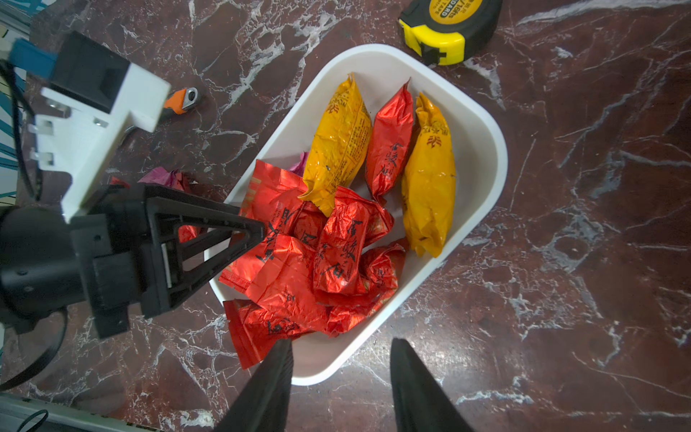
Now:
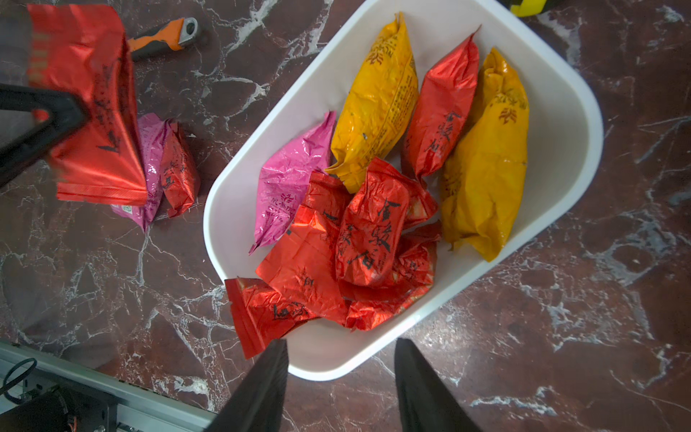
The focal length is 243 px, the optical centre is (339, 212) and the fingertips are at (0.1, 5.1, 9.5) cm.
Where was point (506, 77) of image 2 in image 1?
[431, 113]
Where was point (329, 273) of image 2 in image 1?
[308, 288]
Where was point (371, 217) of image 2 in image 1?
[342, 235]
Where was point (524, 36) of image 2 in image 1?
[439, 83]
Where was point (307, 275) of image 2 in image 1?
[289, 293]
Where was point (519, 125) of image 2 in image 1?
[444, 148]
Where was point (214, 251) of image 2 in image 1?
[215, 280]
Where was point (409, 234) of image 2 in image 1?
[378, 247]
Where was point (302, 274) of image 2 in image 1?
[284, 292]
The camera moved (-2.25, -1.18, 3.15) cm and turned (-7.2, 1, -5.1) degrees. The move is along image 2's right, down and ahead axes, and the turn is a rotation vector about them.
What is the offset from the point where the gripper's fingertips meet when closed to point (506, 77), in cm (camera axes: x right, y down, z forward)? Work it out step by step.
Match in image 1: (431, 113)
Lens distortion: small
Corrected for the turn = (431, 113) rotated by (7.2, -1, 5.1) degrees = (442, 85)
Parallax in x = 442 - 506 = -64 px
Pixels from centre = 442 - 339 = 103 px
Depth = (focal length * move right - pixels from centre * move ahead) / parallax = (243 * (-2.25) - 103 * 3.15) / (-64) = (-546.75 - 324.45) / (-64) = -871.2 / (-64) = 13.6 cm
Right of the camera: about 9.4 cm
Down from the camera: about -7.1 cm
From the fingertips = (right, down, depth) - fingertips = (9.4, -7.1, 13.6) - (0.1, 5.1, 9.5) = (9.3, -12.2, 4.1) cm
Between the fingers? no
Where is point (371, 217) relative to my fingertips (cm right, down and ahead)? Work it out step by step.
Match in image 1: (342, 235)
Lens distortion: small
Corrected for the turn = (342, 235) rotated by (7.2, -1, 5.1) degrees = (337, 204)
Parallax in x = 337 - 371 = -34 px
Pixels from centre = 337 - 339 = -2 px
Depth = (focal length * move right - pixels from centre * move ahead) / parallax = (243 * (-2.25) - (-2) * 3.15) / (-34) = (-546.75 - (-6.3)) / (-34) = -540.45 / (-34) = 15.9 cm
Right of the camera = (x - centre x) * depth / focal length = (371 - 339) * 15.9 / 243 = 2.1 cm
Down from the camera = (y - centre y) * depth / focal length = (217 - 212) * 15.9 / 243 = 0.3 cm
From the fingertips = (right, down, depth) - fingertips = (2.1, 0.3, 15.9) - (0.1, 5.1, 9.5) = (2.0, -4.8, 6.4) cm
Between the fingers? no
